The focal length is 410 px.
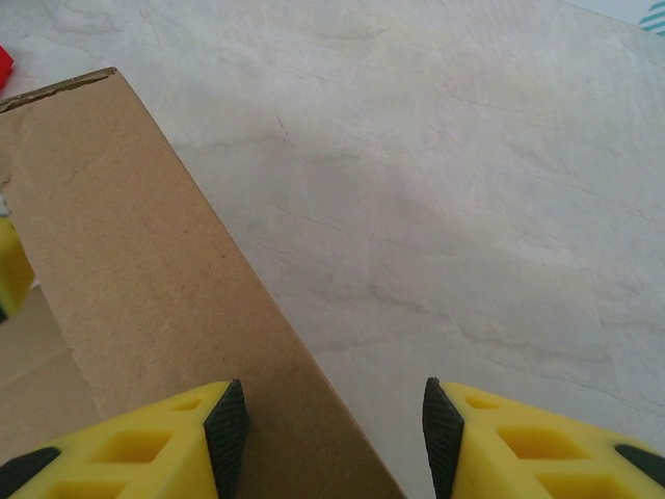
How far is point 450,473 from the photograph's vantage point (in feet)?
0.243

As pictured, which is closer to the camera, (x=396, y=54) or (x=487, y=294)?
(x=487, y=294)

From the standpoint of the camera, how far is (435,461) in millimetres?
84

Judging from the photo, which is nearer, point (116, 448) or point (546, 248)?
point (116, 448)

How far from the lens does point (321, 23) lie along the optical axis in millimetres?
373

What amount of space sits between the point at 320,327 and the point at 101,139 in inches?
6.76

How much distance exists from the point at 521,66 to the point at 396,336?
263mm

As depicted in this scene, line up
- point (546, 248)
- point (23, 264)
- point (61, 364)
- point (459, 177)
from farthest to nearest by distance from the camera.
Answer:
point (459, 177) → point (546, 248) → point (61, 364) → point (23, 264)

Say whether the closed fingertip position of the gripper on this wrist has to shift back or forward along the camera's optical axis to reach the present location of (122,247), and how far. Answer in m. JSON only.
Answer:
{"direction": "forward", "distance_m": 0.021}

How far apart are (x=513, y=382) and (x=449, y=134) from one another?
0.188 m

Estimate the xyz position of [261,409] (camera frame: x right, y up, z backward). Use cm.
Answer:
(-1.6, -3.8, -9.7)

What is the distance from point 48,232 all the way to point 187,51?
30.4cm

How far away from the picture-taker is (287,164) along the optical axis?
1.022 ft

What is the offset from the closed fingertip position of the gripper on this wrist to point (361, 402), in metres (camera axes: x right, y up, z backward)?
(0.019, -0.056, -0.151)

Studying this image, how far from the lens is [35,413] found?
0.766ft

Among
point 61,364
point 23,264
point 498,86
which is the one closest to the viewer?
point 23,264

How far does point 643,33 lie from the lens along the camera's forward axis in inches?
14.27

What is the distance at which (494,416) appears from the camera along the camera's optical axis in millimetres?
71

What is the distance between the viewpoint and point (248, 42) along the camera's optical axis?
364 millimetres

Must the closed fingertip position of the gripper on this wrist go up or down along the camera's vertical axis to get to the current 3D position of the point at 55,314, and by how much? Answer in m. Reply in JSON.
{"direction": "up", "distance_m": 0.019}

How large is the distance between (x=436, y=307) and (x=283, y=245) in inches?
4.39

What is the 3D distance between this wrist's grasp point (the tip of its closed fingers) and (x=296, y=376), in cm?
1.2

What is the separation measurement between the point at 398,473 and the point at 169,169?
0.203 m

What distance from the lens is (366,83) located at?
1.127 feet

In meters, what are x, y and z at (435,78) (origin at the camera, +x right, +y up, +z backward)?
(0.092, 0.146, -0.345)

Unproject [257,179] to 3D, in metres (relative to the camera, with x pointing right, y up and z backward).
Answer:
(-0.053, 0.054, -0.307)

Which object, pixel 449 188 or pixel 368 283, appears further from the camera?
pixel 449 188
